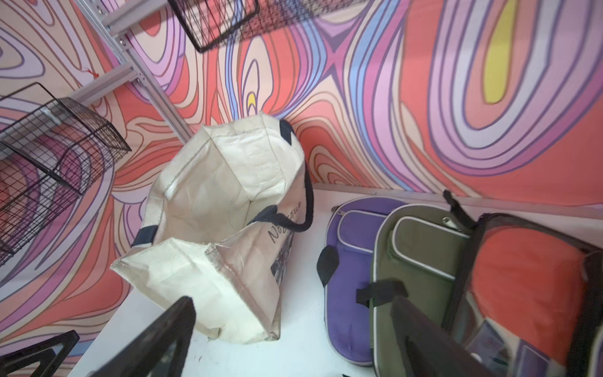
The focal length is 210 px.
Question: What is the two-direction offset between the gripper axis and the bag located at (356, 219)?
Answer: Right by 5.2 in; down by 6.4 in

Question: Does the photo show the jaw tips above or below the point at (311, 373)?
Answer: Above

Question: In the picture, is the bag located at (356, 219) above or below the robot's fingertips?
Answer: Above

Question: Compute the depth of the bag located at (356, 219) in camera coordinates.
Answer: 17.3 in

